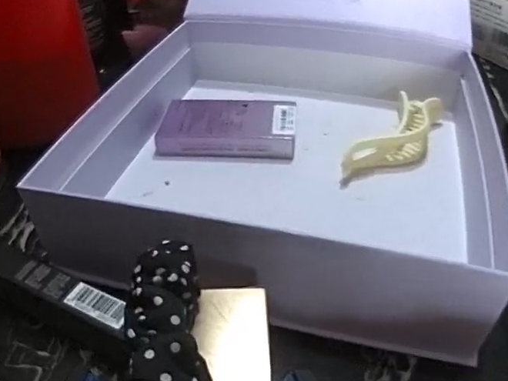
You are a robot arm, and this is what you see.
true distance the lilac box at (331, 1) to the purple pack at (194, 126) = 15 cm
